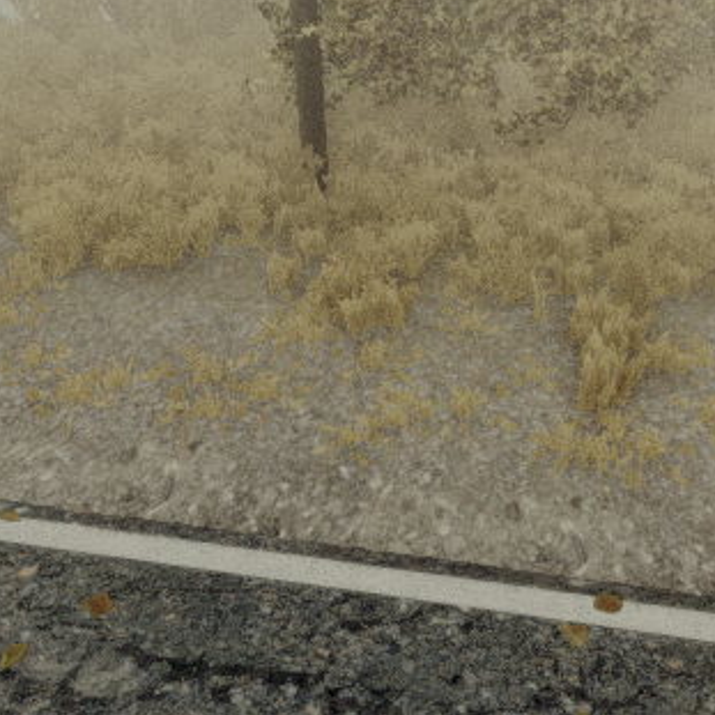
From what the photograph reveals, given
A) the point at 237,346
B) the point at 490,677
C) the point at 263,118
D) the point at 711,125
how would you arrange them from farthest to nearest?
1. the point at 263,118
2. the point at 711,125
3. the point at 237,346
4. the point at 490,677

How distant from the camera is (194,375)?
18.3ft

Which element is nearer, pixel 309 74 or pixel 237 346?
pixel 237 346

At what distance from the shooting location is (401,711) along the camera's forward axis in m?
3.61

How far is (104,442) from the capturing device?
5.30 m

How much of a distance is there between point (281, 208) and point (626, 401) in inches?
156

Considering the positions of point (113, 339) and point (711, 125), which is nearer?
point (113, 339)

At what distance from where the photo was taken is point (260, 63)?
1052 centimetres

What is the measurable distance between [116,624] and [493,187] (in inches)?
234

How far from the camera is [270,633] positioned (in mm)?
3972

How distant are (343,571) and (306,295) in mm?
2525

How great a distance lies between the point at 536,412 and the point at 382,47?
427 cm

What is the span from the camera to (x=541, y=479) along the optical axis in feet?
15.6

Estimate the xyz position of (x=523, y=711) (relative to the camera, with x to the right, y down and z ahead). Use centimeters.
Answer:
(77, 157, 355)

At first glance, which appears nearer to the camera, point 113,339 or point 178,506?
point 178,506

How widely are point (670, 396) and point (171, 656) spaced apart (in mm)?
3572

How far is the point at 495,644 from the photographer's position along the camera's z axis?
3.81 m

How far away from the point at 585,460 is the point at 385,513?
1.31 meters

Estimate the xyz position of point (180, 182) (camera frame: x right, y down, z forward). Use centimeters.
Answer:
(-186, -190, 799)

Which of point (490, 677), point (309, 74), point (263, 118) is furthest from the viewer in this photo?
point (263, 118)

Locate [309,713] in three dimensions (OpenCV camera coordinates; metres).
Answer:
(-0.18, 1.55, 3.64)

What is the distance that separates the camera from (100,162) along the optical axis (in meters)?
8.23

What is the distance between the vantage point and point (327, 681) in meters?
3.75
